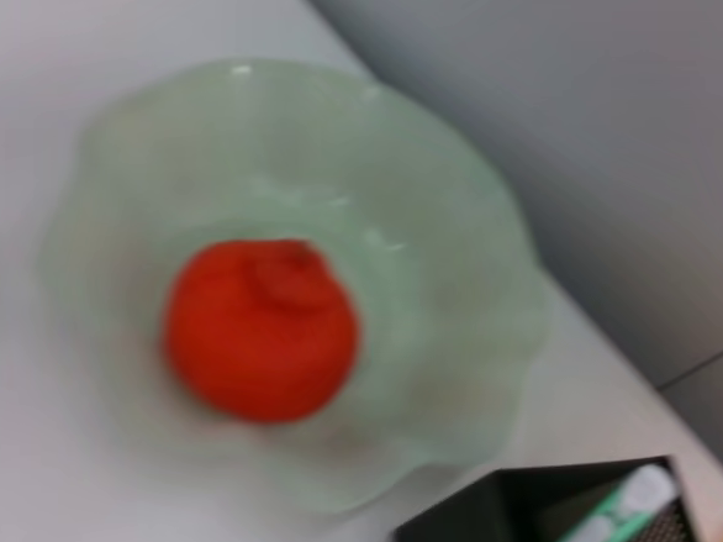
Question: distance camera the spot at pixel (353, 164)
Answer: around 0.396m

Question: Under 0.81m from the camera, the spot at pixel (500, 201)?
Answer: yep

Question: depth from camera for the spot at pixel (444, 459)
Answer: around 0.315m

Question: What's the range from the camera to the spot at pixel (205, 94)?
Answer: around 0.357m

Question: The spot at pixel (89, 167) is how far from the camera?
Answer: around 0.322m

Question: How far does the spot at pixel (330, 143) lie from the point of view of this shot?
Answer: around 0.390m

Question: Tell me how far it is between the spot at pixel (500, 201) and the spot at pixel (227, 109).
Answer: around 0.142m

